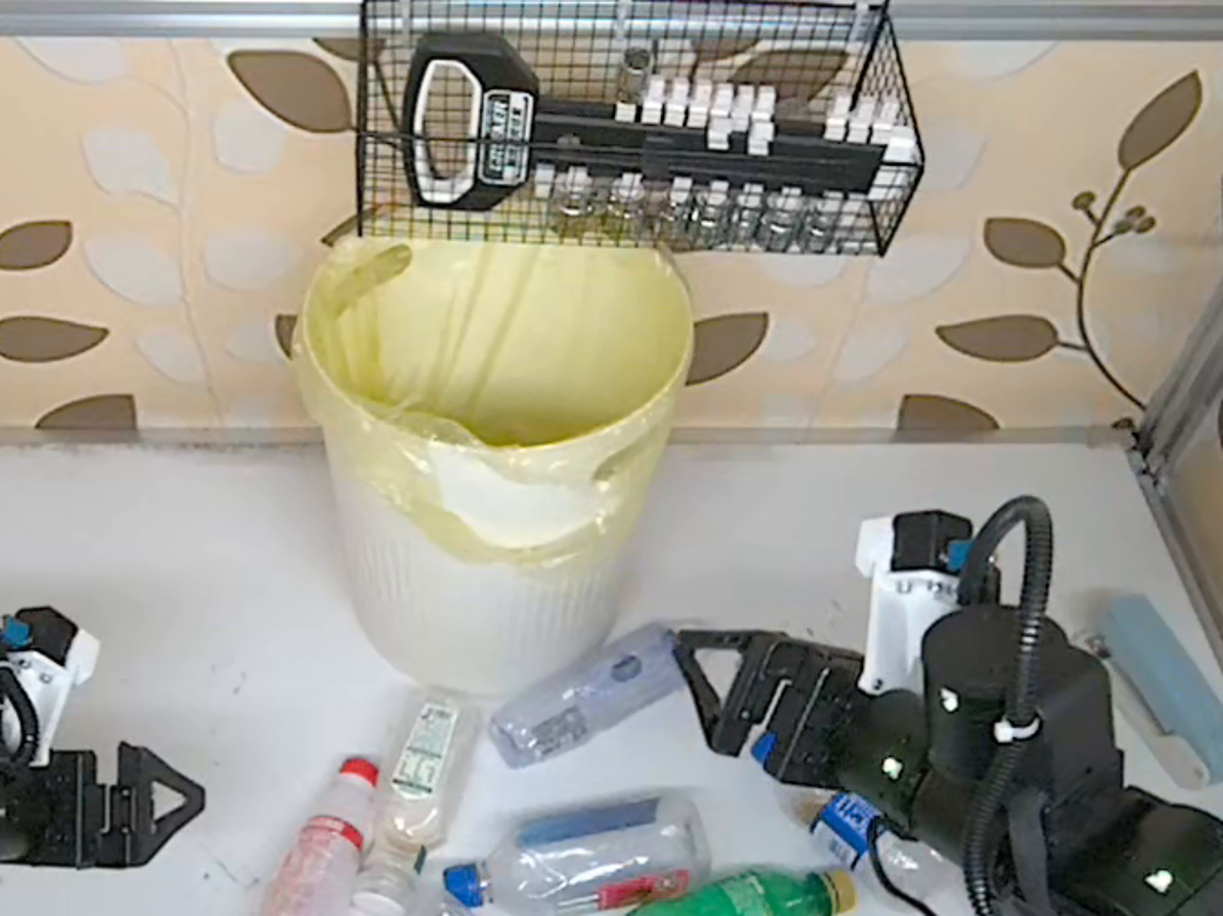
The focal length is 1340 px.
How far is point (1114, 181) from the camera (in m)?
1.053
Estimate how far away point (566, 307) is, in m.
1.017
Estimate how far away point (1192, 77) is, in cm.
98.3
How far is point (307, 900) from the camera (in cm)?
90.0
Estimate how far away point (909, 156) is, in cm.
84.0
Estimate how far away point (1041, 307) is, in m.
1.139
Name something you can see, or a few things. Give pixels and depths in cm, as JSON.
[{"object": "yellow bin liner bag", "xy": [532, 393], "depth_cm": 105.9}, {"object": "white ribbed trash bin", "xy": [495, 499], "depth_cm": 83.7}]
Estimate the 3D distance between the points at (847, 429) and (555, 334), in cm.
37.0
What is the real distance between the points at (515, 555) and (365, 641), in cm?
24.4
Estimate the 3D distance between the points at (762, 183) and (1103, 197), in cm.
37.9
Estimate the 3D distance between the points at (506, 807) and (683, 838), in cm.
13.0
